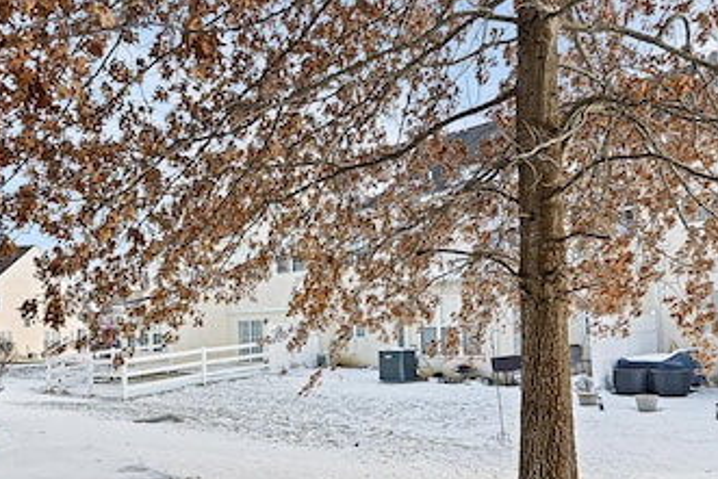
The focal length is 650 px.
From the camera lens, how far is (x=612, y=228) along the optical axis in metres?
7.53

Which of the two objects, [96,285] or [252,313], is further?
[252,313]

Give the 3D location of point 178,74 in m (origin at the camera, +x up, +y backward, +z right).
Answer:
(1.26, -5.13, -1.42)

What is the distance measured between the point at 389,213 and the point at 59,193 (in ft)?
10.5

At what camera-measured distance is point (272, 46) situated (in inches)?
228

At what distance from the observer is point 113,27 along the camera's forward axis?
3.51m

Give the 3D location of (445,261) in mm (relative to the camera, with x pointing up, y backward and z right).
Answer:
(-301, -8079, 1017)

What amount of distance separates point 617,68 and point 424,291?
3.15 metres

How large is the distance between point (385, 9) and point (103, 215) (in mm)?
3007

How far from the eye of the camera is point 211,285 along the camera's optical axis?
217 inches

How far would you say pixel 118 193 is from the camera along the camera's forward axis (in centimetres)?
446

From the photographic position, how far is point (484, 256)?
577 centimetres

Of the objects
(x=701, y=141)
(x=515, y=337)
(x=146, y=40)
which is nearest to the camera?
(x=146, y=40)

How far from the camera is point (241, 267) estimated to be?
5722 millimetres

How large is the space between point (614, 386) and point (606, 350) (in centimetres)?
105

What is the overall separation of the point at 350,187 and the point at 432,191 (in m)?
1.47

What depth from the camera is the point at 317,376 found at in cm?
688

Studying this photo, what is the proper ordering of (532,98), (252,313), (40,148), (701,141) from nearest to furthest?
(40,148)
(532,98)
(701,141)
(252,313)

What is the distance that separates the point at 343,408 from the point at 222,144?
10.5 m

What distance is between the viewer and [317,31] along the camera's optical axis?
563 cm

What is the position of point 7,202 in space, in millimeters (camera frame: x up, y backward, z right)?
(238, -4052, -2293)

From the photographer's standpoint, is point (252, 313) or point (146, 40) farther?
point (252, 313)

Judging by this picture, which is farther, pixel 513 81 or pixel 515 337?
pixel 515 337
